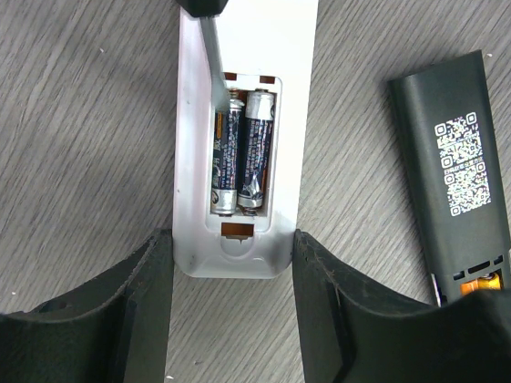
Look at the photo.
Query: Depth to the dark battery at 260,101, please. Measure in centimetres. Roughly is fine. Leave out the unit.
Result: 13
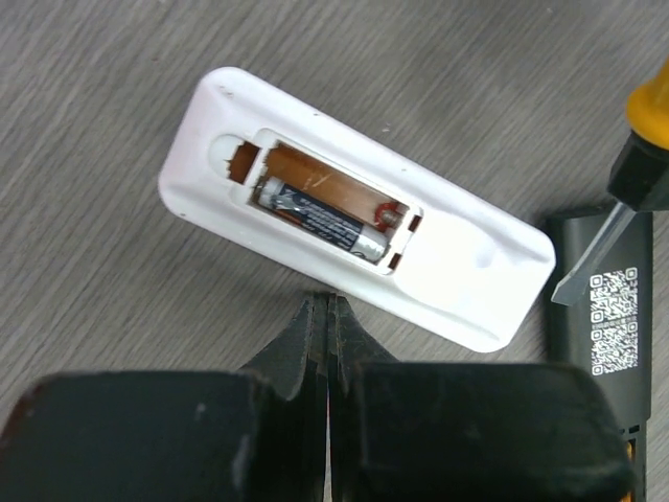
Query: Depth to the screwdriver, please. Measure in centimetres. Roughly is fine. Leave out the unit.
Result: 7
